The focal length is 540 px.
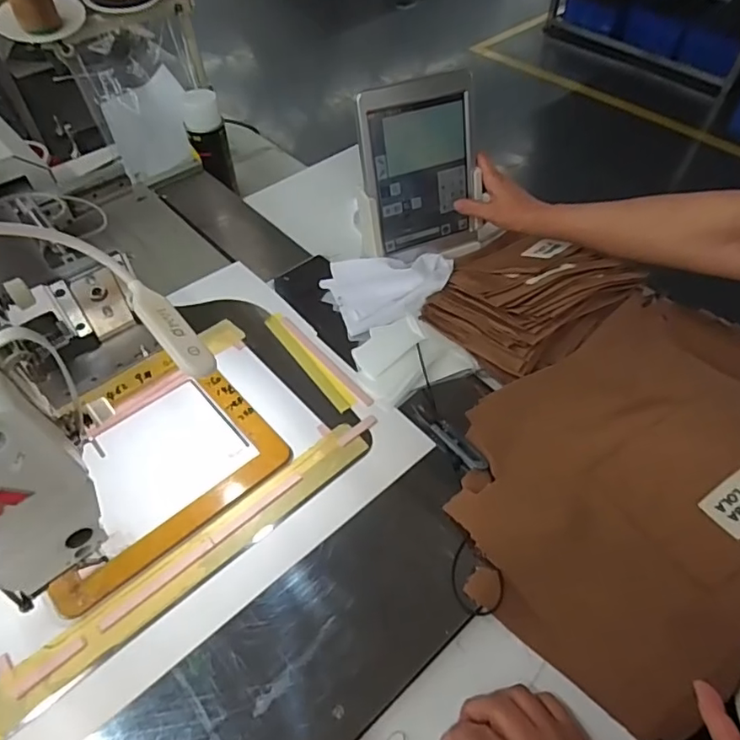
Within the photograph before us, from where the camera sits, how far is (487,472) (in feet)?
1.767

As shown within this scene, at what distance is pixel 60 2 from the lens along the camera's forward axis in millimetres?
770

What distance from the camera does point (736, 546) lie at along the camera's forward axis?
0.473 m

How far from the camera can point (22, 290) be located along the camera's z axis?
35.9cm

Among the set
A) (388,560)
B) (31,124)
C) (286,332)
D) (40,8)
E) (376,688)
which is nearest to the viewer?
(376,688)

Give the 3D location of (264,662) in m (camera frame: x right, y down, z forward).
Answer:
(-0.087, 0.240, 0.444)

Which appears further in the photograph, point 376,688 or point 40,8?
point 40,8

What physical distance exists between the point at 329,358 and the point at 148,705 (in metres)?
0.371

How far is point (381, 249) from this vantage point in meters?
0.667

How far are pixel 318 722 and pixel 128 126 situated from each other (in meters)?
0.935

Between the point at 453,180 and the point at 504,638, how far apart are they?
1.687 ft

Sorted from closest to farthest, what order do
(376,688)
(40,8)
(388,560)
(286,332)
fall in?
(376,688) → (388,560) → (286,332) → (40,8)

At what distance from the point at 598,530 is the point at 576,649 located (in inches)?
4.08

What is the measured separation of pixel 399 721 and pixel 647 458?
32.7cm

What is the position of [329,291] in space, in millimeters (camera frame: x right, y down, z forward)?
(-53, -101, 698)

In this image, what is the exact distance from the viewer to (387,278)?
26.48 inches

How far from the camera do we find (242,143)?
111.0cm

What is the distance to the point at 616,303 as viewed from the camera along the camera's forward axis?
0.628 m

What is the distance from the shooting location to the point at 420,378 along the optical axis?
1.993 feet

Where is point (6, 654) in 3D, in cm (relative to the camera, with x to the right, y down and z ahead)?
(-29.8, 23.3, 44.5)

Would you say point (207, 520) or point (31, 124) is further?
point (31, 124)

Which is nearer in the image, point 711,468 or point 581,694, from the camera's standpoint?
point 581,694

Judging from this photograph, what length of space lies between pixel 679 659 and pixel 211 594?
0.398m
